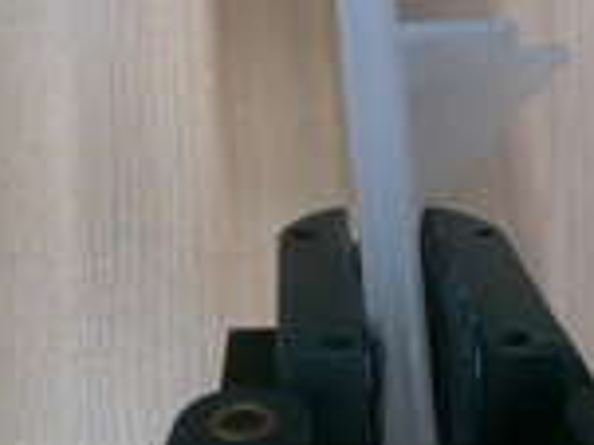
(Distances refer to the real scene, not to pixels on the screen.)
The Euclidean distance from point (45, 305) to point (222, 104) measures 6 cm.
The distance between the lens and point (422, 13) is 18 cm.
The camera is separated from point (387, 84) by 7 cm.
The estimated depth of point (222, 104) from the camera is 18 cm.
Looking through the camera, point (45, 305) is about 18 cm away.
